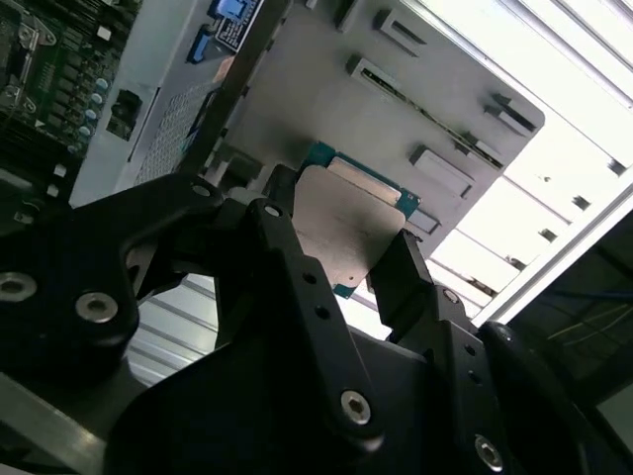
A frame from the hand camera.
Figure out whether the point at (534, 123) or the cpu at (346, 233) is nearer the camera.

The cpu at (346, 233)

If I'm looking through this camera, how far away is the point at (377, 461)?

6.1 centimeters

If you measured from the camera, how much farther would the point at (513, 123) be than the point at (266, 378)?

22.4 centimeters

